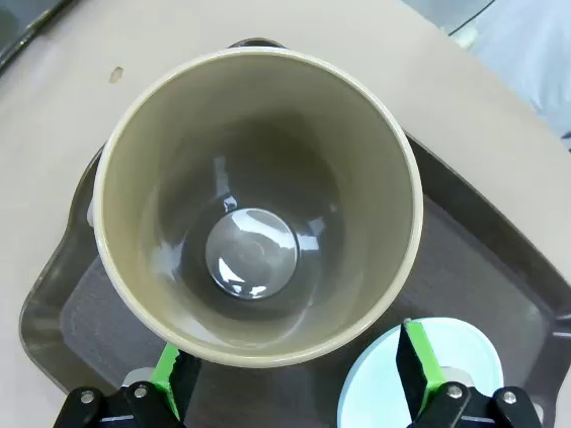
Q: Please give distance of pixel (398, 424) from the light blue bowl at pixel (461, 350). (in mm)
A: 59 millimeters
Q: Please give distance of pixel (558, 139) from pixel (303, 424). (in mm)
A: 367 millimeters
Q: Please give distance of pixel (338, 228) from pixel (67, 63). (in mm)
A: 283 millimeters
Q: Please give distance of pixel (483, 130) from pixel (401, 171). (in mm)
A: 257 millimeters
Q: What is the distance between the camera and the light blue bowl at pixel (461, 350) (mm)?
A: 197 millimeters
